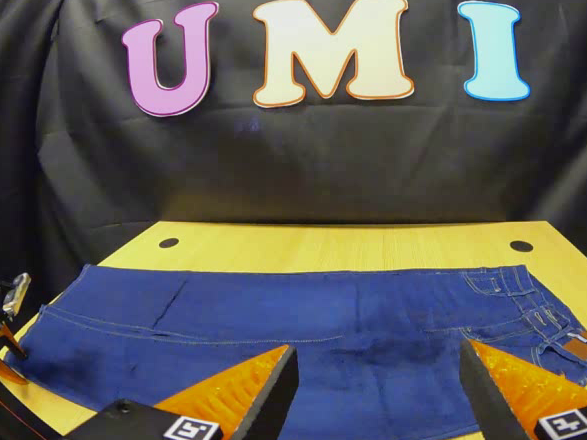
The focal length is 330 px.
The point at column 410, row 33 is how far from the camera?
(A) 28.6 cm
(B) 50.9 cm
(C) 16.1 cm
B

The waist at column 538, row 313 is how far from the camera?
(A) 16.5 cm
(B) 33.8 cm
B

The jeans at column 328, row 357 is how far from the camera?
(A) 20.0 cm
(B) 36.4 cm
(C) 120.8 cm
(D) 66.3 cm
B

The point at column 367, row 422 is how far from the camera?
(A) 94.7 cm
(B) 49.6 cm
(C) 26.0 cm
C

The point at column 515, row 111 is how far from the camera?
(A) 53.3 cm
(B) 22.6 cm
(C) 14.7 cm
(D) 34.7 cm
A

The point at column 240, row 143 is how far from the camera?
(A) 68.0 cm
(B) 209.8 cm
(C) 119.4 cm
A

